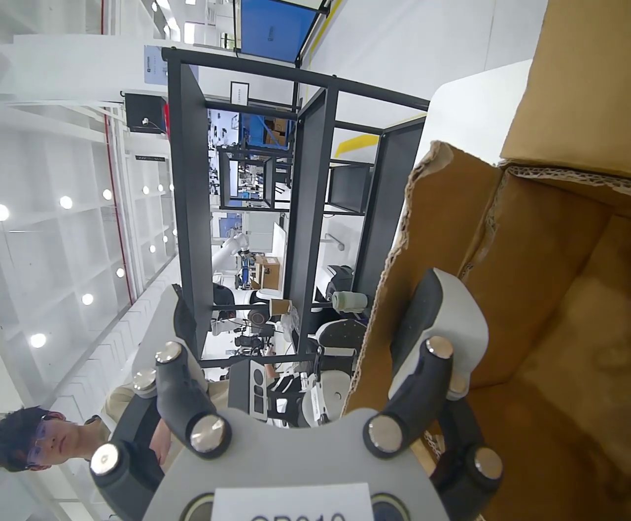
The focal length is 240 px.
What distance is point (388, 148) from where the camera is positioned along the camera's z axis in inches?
35.97

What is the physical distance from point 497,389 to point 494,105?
35.6 centimetres

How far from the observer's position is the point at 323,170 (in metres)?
0.59

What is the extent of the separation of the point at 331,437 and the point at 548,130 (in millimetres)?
179

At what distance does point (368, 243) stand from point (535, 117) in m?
0.88

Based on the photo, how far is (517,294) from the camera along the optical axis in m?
0.19

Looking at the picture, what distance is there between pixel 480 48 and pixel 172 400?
1420 millimetres

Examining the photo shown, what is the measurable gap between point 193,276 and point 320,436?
0.60m

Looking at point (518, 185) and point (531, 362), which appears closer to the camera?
point (518, 185)

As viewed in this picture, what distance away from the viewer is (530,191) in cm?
15.3

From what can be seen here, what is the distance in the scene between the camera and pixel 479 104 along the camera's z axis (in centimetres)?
32.6

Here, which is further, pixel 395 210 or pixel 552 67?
pixel 395 210

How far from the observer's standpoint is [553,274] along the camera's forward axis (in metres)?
0.20

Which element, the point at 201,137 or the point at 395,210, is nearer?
the point at 201,137

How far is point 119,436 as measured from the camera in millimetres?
62

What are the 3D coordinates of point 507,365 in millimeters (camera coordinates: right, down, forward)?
(208, 122, 239)

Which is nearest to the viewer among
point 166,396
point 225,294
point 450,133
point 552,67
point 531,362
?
point 166,396

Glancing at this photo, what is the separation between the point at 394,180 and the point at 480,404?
2.562 ft

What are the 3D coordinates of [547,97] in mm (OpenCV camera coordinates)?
(130, -84, 119)

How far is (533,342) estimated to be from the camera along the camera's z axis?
23.4 centimetres

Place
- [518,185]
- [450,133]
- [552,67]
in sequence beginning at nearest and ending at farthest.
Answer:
[552,67] < [518,185] < [450,133]

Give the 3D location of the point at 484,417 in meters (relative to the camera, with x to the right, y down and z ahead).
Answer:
(0.172, 0.165, 0.221)

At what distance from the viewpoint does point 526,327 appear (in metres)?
0.22
